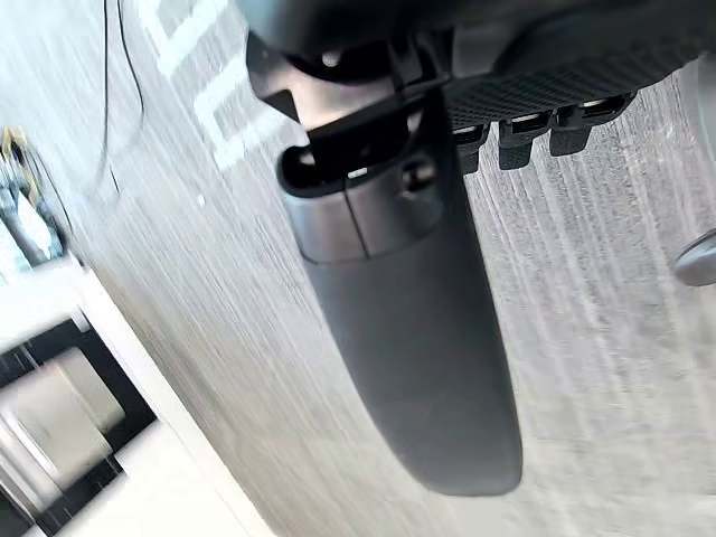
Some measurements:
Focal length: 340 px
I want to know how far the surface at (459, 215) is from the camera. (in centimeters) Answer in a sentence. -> The z-distance from the camera to the surface at (459, 215) is 4.9 centimeters.
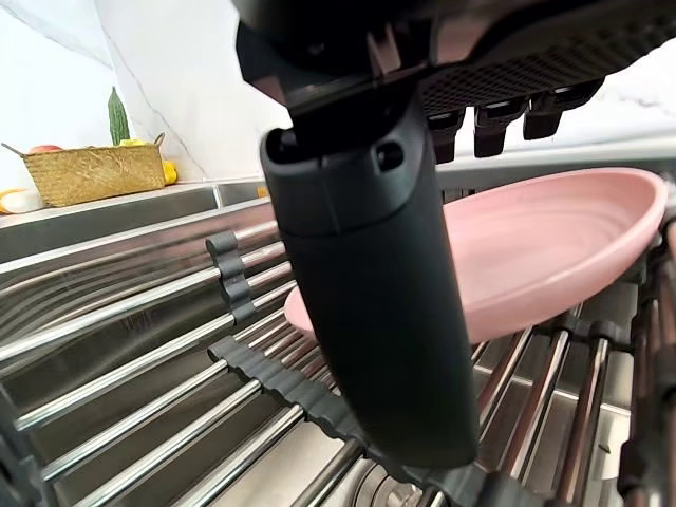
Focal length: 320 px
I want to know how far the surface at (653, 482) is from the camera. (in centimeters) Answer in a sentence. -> The z-distance from the camera to the surface at (653, 482) is 7.4 centimeters.
